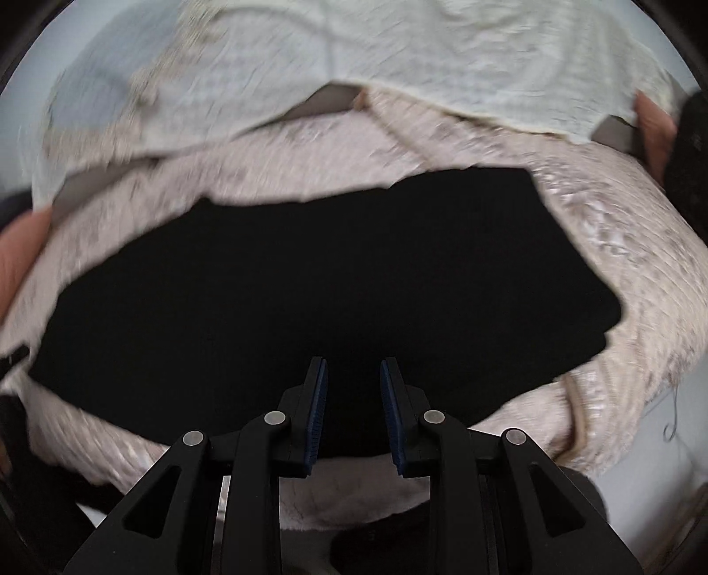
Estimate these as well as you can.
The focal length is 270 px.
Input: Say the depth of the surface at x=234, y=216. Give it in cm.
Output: 22.6
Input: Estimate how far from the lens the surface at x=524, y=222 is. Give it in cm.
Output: 16.0
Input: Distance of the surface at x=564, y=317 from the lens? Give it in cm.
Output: 12.5
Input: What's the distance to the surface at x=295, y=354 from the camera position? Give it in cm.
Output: 14.3
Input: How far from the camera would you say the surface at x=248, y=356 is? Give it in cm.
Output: 14.6
